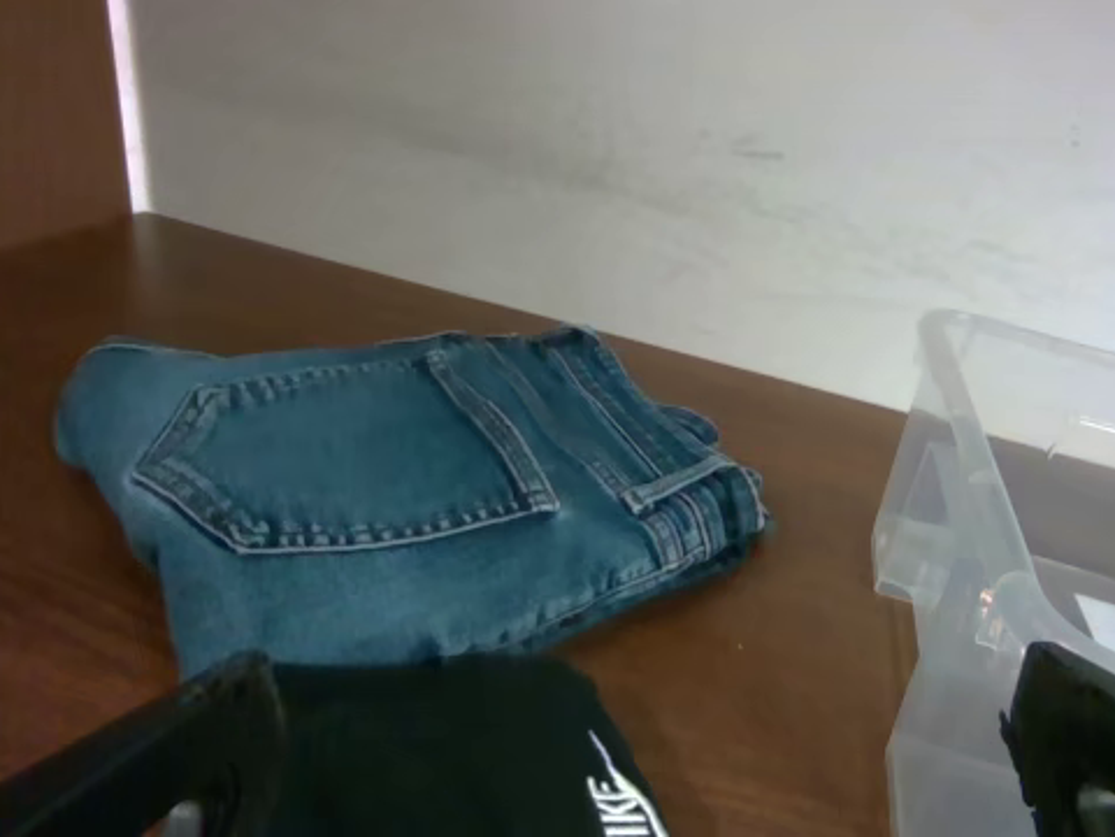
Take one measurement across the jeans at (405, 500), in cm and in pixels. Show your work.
True span ≈ 28.0 cm
Opposite edges: (112, 508), (757, 492)
Span in pixels = √((757 - 112)² + (508 - 492)²) = 645 px
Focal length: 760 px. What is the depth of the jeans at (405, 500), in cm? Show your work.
Depth = focal length × true span / span in pixels = 760 × 28.0 / 645 = 33.0 cm
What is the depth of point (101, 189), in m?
0.632
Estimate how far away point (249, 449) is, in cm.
31.0
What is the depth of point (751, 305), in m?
0.609
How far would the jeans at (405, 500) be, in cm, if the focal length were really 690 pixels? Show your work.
Depth = focal length × true span / span in pixels = 690 × 28.0 / 645 = 30.0 cm
